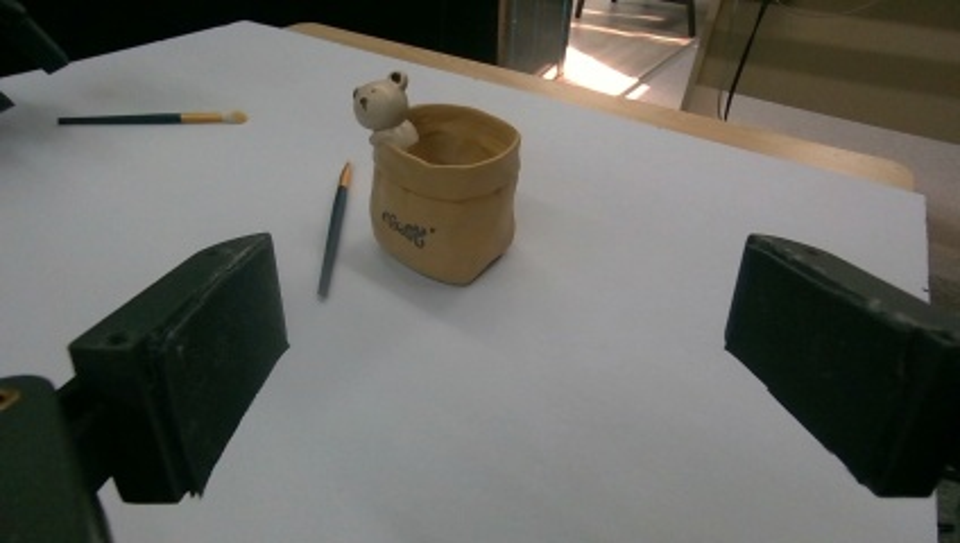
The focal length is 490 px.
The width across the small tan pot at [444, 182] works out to 75 mm.
